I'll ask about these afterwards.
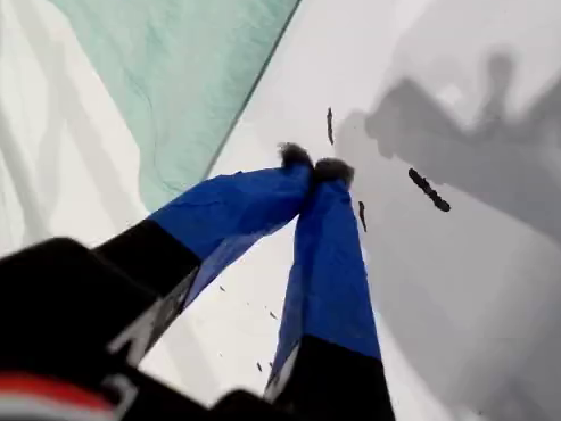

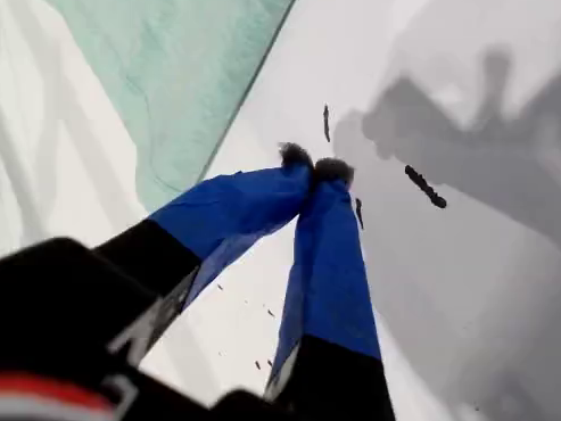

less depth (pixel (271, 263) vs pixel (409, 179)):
pixel (409, 179)
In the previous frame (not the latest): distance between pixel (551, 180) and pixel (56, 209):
381 mm
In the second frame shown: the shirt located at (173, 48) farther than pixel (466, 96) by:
102 mm
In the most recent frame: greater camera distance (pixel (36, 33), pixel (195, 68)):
pixel (36, 33)
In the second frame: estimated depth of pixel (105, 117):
334 mm
